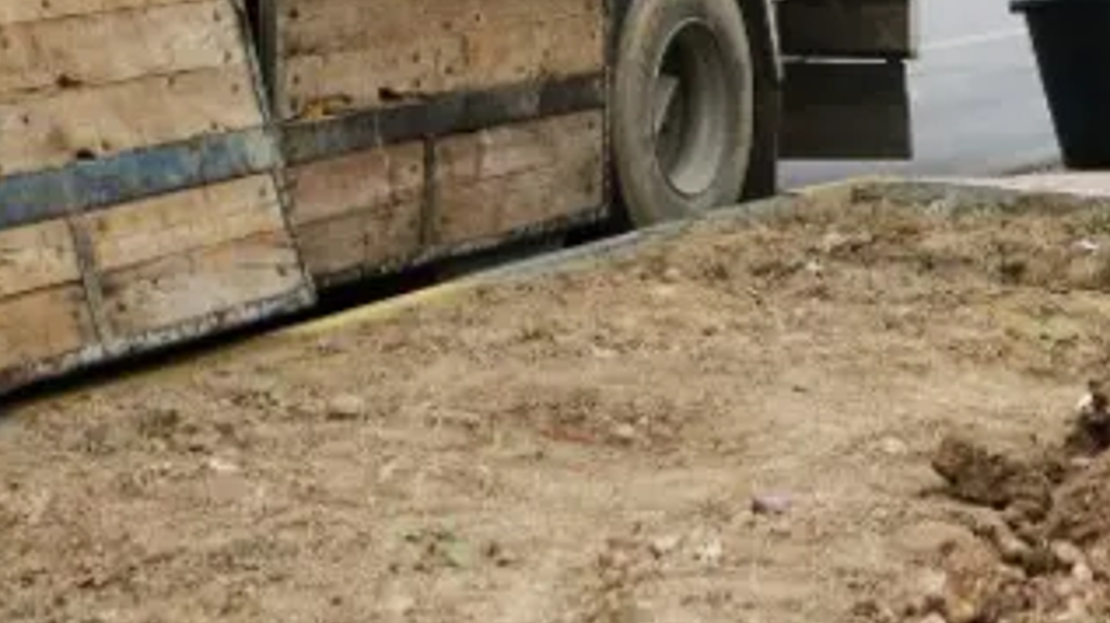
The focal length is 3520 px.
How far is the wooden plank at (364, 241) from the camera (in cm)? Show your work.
Edges: (294, 233), (419, 226)
Physical span ≈ 33.1 cm
Apparent span = sqrt((419 - 294)^2 + (233 - 226)^2) = 125 px
Depth = focal length * physical span / apparent span = 3520 * 33.1 / 125 = 932.1 cm
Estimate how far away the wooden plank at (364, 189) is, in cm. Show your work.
Edges: (288, 191), (423, 177)
Physical span ≈ 35.7 cm
Apparent span = sqrt((423 - 288)^2 + (191 - 177)^2) = 136 px
Depth = focal length * physical span / apparent span = 3520 * 35.7 / 136 = 924.0 cm
